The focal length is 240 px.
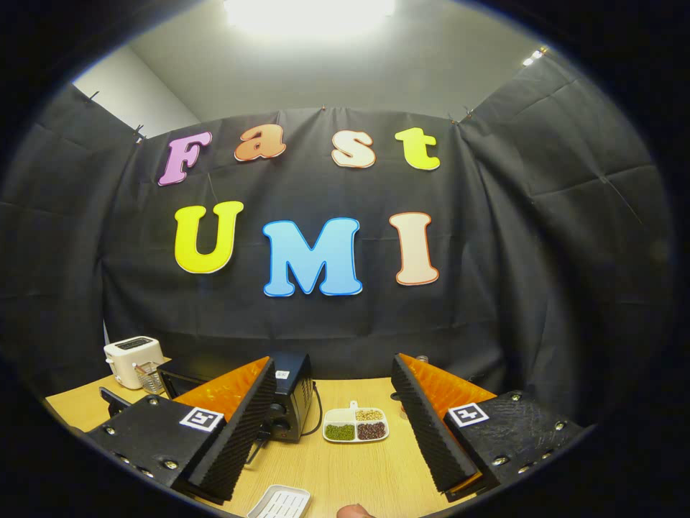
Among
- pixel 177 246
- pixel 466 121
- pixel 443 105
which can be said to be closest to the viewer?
pixel 177 246

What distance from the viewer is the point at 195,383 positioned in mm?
370

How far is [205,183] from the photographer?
0.843 meters

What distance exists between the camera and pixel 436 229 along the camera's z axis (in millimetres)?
912

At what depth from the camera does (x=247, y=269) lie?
82.4cm

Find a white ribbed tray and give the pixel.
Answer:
(279,501)

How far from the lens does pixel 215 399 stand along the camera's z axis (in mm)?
79

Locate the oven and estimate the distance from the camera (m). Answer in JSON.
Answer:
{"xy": [292, 399], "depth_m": 0.364}

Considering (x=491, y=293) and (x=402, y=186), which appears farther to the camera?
(x=402, y=186)

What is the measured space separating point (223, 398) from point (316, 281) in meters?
0.767

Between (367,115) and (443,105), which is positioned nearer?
(367,115)

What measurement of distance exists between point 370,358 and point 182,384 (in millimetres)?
651

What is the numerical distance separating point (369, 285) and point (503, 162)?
0.830 metres

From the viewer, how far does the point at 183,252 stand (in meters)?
0.788

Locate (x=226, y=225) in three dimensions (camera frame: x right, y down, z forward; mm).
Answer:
(-471, -154, 829)

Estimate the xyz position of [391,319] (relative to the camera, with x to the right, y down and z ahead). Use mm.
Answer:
(178, 260, 835)

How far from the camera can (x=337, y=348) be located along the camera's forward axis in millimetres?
802

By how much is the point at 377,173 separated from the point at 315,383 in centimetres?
97.5

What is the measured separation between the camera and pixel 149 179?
0.799 m
